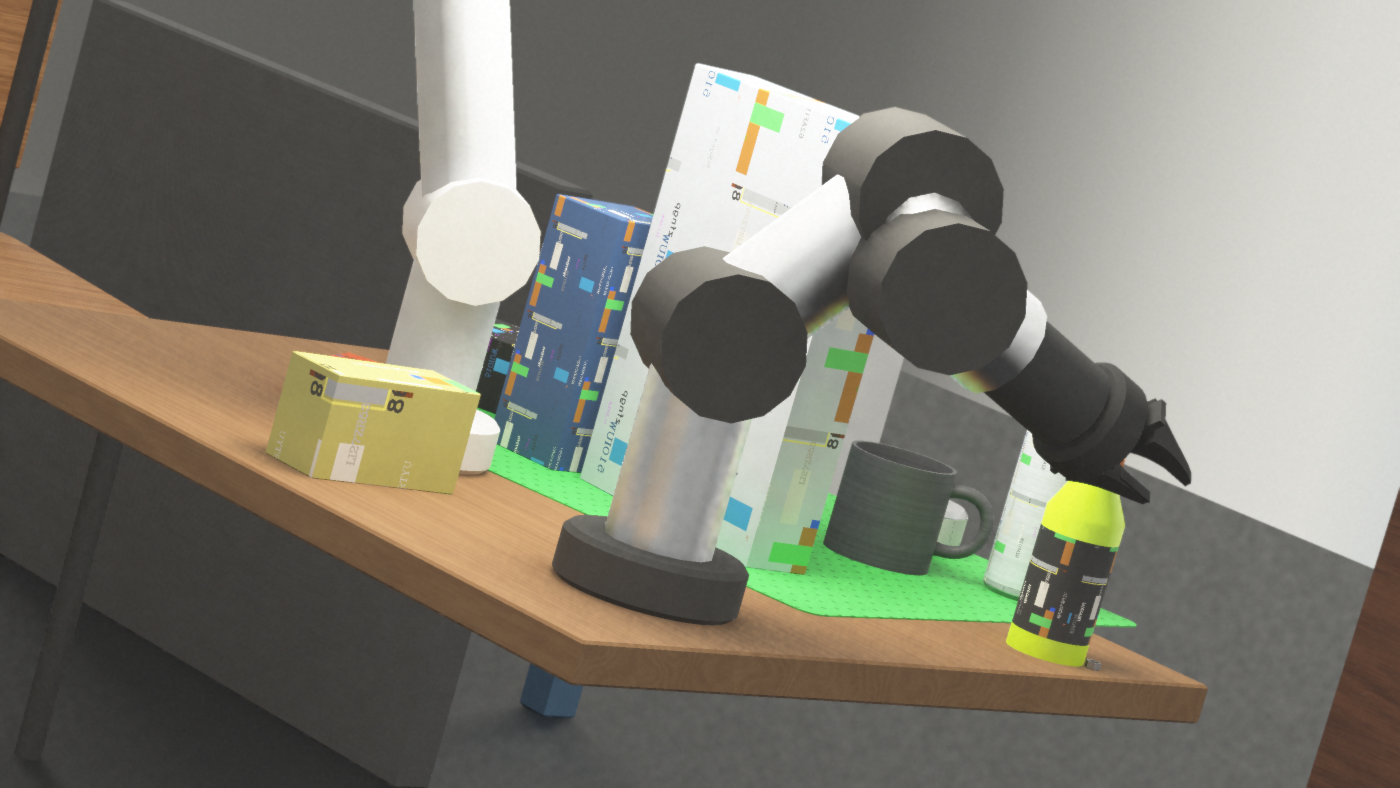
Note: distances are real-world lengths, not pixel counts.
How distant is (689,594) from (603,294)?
0.438 m

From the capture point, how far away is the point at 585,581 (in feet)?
8.790

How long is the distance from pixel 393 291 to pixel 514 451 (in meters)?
1.542

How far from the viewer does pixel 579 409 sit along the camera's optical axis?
3075 mm

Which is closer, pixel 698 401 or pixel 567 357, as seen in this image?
pixel 698 401

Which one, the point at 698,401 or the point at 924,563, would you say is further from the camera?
the point at 924,563

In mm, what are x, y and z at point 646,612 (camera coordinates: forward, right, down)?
(2670, -34, 138)

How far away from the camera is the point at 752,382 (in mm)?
2662

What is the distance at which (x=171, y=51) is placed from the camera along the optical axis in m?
4.947

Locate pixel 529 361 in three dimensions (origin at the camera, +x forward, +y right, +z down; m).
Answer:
(3.100, -0.125, -0.024)

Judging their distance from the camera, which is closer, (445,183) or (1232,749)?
(445,183)

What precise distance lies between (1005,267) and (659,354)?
0.737ft

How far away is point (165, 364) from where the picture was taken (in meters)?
3.067

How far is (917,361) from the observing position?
2611 millimetres

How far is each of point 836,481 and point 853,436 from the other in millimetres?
71

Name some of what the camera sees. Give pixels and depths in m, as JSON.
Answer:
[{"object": "bottle", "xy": [1068, 574], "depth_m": 2.884}, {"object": "box", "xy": [570, 330], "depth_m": 3.073}]

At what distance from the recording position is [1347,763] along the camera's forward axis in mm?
4841

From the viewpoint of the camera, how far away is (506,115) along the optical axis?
2938mm
